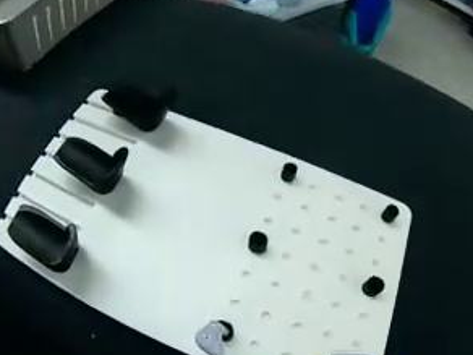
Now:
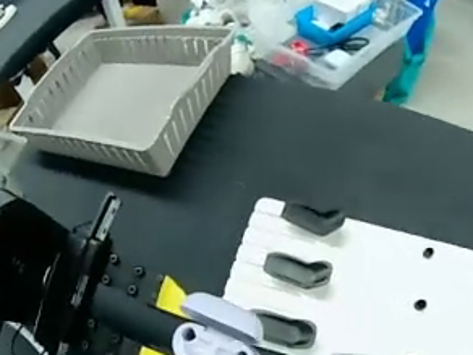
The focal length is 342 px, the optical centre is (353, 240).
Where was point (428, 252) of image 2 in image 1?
[289, 170]
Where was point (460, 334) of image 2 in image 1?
[324, 298]
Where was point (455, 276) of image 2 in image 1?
[329, 213]
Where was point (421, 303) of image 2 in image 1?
[260, 240]
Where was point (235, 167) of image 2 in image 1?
[93, 64]
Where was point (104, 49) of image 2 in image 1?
out of view
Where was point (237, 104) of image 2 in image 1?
[131, 13]
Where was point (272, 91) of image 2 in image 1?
[168, 2]
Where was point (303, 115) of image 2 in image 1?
[189, 23]
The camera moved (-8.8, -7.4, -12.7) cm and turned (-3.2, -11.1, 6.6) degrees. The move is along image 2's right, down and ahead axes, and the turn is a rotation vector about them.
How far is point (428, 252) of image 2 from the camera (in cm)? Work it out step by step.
In image 1: (289, 170)
Lens distortion: small
Without the rotation = (289, 170) rotated by (3.2, 11.1, -6.6) degrees = (347, 155)
Shift in y = 155 - 252 = -97 px
Pixels from centre = 155 - 240 = -85 px
Depth = (focal length * move down - pixels from centre * move ahead) / shift = (342 * (-7.4) - (-85) * (-12.7)) / (-97) = (-2530.8 - 1079.5) / (-97) = -3610.3 / (-97) = 37.2 cm
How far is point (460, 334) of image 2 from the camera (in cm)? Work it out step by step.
In image 1: (324, 298)
Lens distortion: too large to triangulate
Depth ≈ 34.6 cm
